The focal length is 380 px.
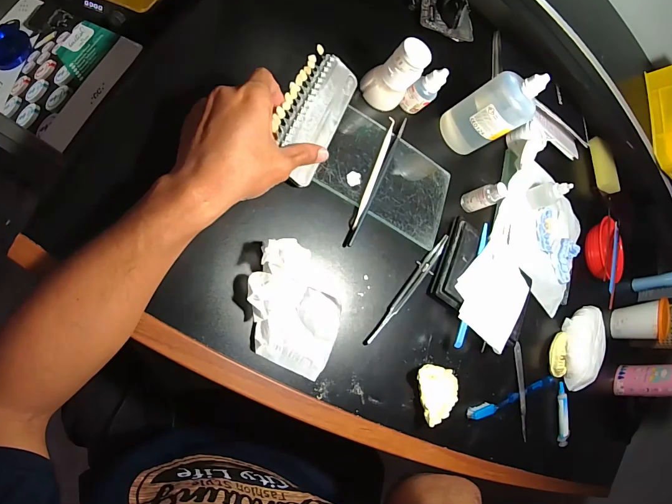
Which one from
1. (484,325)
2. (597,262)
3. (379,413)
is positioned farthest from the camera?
(597,262)

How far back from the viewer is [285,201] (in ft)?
1.148

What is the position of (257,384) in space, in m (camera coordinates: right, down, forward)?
(-0.064, 0.114, 0.309)

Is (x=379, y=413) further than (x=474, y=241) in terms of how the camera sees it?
No

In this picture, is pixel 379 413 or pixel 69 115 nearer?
pixel 379 413

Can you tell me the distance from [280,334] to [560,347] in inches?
16.07

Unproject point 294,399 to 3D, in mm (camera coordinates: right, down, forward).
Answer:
(-32, 131, 320)

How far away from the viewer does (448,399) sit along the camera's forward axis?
36.7 centimetres

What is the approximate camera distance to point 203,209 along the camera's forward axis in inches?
9.84

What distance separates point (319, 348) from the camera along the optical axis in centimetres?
33.5

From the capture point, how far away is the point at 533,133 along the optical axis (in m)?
0.473

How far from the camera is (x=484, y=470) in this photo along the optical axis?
396 mm

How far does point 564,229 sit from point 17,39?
88.5 cm

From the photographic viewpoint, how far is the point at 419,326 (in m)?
0.391

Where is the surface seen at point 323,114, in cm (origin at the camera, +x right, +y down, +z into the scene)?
(-0.9, -13.2, 35.5)

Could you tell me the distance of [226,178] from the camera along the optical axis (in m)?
0.255

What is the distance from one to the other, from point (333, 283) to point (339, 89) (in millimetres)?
196

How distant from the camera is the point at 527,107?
35.3 centimetres

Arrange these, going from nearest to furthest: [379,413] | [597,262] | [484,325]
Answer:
1. [379,413]
2. [484,325]
3. [597,262]

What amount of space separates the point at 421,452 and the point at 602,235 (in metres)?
0.455

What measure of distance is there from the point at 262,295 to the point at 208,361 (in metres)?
0.071

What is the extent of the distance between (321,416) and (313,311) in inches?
3.86

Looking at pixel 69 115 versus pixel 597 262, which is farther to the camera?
pixel 597 262
